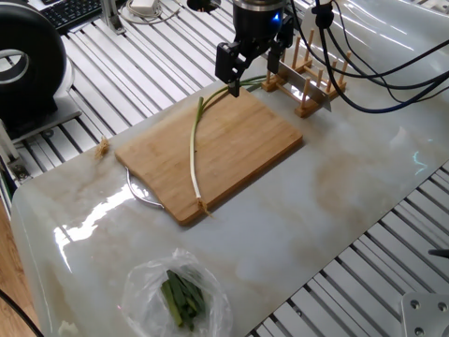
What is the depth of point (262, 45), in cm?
67.8
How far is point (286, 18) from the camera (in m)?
0.686
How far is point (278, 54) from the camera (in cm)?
72.7
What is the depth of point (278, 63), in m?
0.739
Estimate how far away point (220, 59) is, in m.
0.653
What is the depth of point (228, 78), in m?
0.669
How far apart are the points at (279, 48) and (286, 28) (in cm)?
3.4
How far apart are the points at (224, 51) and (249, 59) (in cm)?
4.9
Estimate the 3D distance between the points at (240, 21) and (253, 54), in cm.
6.2
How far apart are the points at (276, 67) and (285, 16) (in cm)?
9.1
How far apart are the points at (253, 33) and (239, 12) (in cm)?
3.4
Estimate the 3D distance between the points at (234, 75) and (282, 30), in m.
0.115
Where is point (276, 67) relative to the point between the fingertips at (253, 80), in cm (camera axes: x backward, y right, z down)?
-0.3, 4.0, -2.3
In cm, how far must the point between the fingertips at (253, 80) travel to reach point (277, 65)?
4.9
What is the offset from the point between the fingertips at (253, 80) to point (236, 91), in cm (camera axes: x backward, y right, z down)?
3.3, -2.9, 2.4
